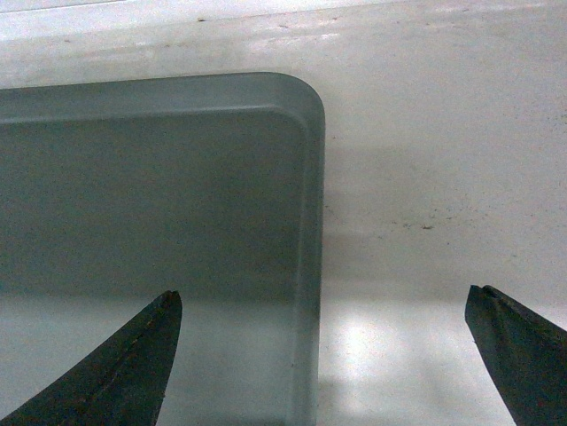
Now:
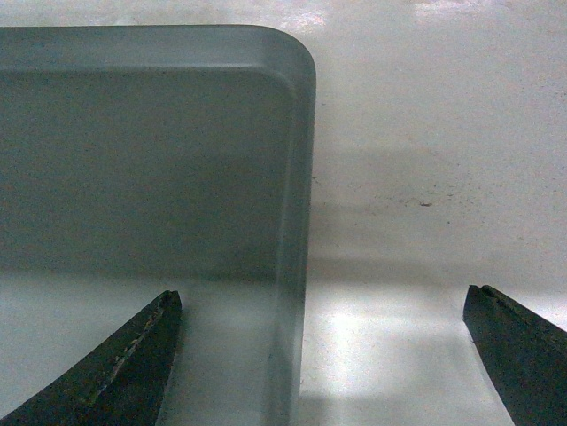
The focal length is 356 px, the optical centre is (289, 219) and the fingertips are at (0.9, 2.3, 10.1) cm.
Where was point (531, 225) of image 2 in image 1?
[524, 244]
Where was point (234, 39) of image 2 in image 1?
[251, 84]
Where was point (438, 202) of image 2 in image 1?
[439, 225]
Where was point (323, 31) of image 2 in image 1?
[332, 69]
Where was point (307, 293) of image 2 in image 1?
[321, 309]
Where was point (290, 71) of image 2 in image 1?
[301, 110]
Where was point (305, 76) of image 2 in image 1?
[315, 114]
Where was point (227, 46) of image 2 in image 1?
[245, 90]
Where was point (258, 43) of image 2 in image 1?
[272, 87]
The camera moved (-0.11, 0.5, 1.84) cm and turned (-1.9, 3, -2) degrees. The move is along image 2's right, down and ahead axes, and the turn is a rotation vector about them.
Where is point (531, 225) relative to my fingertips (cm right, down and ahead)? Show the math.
Same point in image 1: (524, 244)
Lens distortion: small
Corrected for the turn = (524, 244) rotated by (1.9, -3, 2) degrees = (497, 239)
Parallax in x = 497 - 531 = -34 px
Pixels from centre = 497 - 289 = 208 px
Depth = (focal length * move right - pixels from centre * move ahead) / parallax = (356 * (-0.11) - 208 * 1.84) / (-34) = (-39.16 - 382.72) / (-34) = -421.88 / (-34) = 12.4 cm
Right of the camera = (x - centre x) * depth / focal length = (531 - 289) * 12.4 / 356 = 8.4 cm
Down from the camera = (y - centre y) * depth / focal length = (225 - 219) * 12.4 / 356 = 0.2 cm
From the fingertips = (right, down, depth) - fingertips = (8.4, 0.2, 12.4) - (0.9, 2.3, 10.1) = (7.5, -2.1, 2.3) cm
Between the fingers? no
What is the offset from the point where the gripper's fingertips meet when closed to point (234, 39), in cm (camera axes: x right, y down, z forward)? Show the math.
Same point in image 1: (251, 84)
Lens distortion: small
Corrected for the turn = (251, 84) rotated by (1.9, -3, 2) degrees = (236, 68)
Parallax in y = 68 - 39 = 29 px
Pixels from centre = 68 - 219 = -151 px
Depth = (focal length * move down - pixels from centre * move ahead) / parallax = (356 * 0.5 - (-151) * 1.84) / 29 = (178 - (-277.84)) / 29 = 455.84 / 29 = 15.7 cm
Right of the camera = (x - centre x) * depth / focal length = (234 - 289) * 15.7 / 356 = -2.4 cm
Down from the camera = (y - centre y) * depth / focal length = (39 - 219) * 15.7 / 356 = -7.9 cm
From the fingertips = (right, down, depth) - fingertips = (-2.4, -7.9, 15.7) - (0.9, 2.3, 10.1) = (-3.3, -10.2, 5.6) cm
Between the fingers? no
